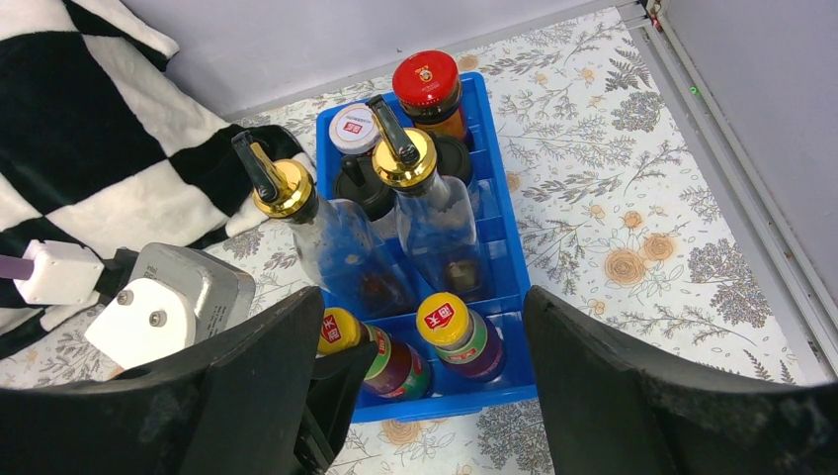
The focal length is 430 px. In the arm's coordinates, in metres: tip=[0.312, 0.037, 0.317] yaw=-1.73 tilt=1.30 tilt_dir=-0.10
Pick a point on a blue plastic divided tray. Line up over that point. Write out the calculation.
Blue plastic divided tray: at (460, 396)
Going straight down, the gripper lands at: (485, 373)
Gap right in the image: about -0.023 m
Gap up in the image: about -0.016 m
Image right, in the arm's axes = (cos(yaw), sin(yaw)) = (cos(-1.73), sin(-1.73)) = (-0.159, -0.987)
Image up, in the arm's axes = (-sin(yaw), cos(yaw)) = (0.987, -0.159)
Move = gap right * image right + gap up * image up = -0.023 * (-0.159, -0.987) + (-0.016) * (0.987, -0.159) = (-0.012, 0.025) m
Goal = tip + move = (0.312, 0.037) + (-0.012, 0.025) = (0.300, 0.062) m
Distance to move = sqrt((-0.012)^2 + 0.025^2) = 0.028 m
Lined up before the move (within 0.02 m)? 0.028 >= 0.02, so no
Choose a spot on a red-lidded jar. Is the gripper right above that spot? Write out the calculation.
Red-lidded jar: at (426, 76)
Going straight down, the gripper lands at: (485, 373)
Gap right in the image: about -0.036 m
Gap up in the image: about 0.272 m
Image right, in the arm's axes = (cos(yaw), sin(yaw)) = (cos(-1.73), sin(-1.73)) = (-0.159, -0.987)
Image up, in the arm's axes = (-sin(yaw), cos(yaw)) = (0.987, -0.159)
Move = gap right * image right + gap up * image up = -0.036 * (-0.159, -0.987) + 0.272 * (0.987, -0.159) = (0.274, -0.008) m
Goal = tip + move = (0.312, 0.037) + (0.274, -0.008) = (0.586, 0.029) m
Distance to move = sqrt(0.274^2 + (-0.008)^2) = 0.274 m
Lined up (within 0.02 m)? 0.274 >= 0.02, so no
